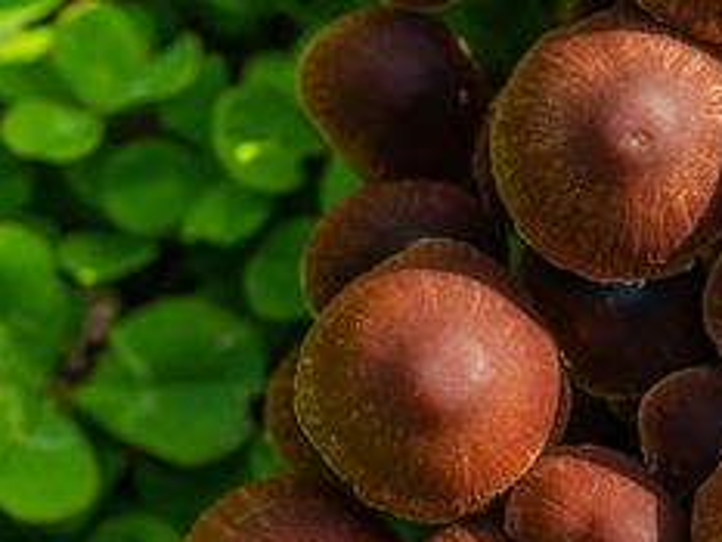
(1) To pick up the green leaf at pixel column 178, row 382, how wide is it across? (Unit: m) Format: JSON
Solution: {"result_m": 0.021}
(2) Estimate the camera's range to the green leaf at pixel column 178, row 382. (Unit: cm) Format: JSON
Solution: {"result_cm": 35.1}
